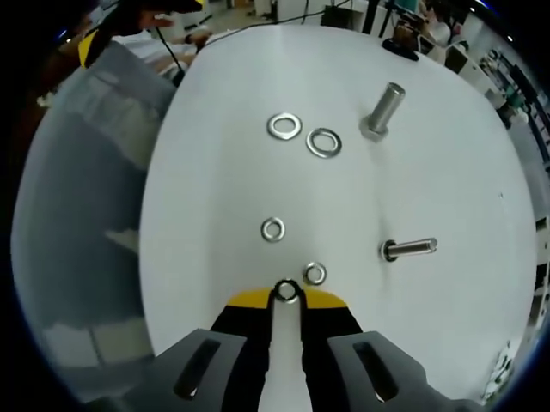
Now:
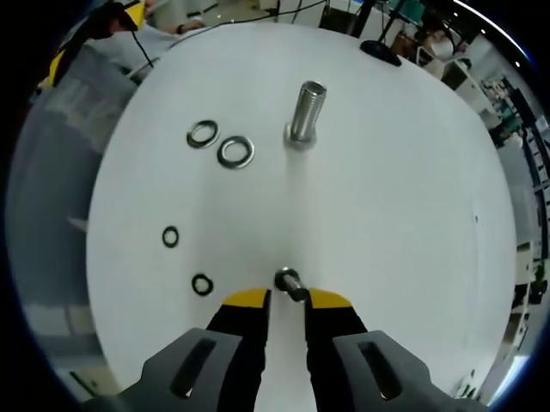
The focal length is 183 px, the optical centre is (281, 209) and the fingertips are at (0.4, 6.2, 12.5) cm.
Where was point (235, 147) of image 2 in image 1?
[322, 138]
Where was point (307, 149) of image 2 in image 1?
[381, 140]
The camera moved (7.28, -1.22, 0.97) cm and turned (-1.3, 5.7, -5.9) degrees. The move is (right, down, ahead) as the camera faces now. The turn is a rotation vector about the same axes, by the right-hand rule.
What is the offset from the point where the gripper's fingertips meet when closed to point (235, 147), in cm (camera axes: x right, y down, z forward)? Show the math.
Match in image 1: (322, 138)
Lens distortion: too large to triangulate
Depth by eye ≈ 15.9 cm
Right of the camera ≈ -4.3 cm
Down from the camera ≈ -5.8 cm
From the fingertips = (right, down, depth) - fingertips = (-4.3, -5.8, 15.9) - (0.4, 6.2, 12.5) = (-4.7, -12.0, 3.4) cm
Is that point where the fingertips would close? no
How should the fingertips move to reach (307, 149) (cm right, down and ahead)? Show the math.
Match in image 1: (381, 140)
Lens distortion: too large to triangulate
Depth by eye ≈ 16.4 cm
Right of the camera ≈ 2.5 cm
Down from the camera ≈ -5.6 cm
From the fingertips = (right, down, depth) - fingertips = (2.5, -5.6, 16.4) - (0.4, 6.2, 12.5) = (2.1, -11.8, 3.9) cm
Is that point where the fingertips would close? no
